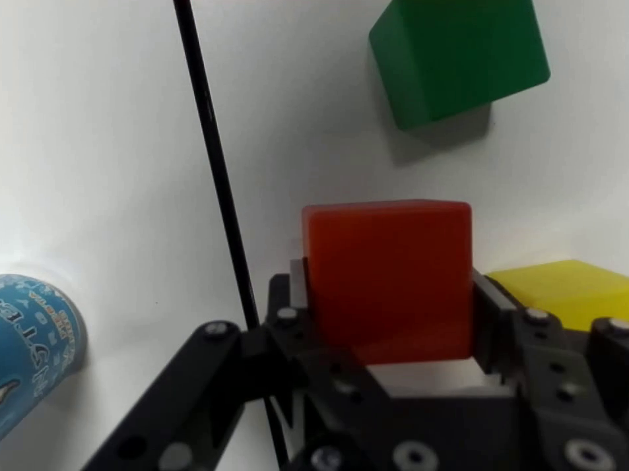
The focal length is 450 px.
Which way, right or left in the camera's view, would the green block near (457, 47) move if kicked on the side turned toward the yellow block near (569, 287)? Left.
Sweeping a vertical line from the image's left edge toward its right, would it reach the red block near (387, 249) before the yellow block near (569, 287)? Yes.
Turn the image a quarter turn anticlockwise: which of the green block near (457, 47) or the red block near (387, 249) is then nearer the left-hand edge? The green block.
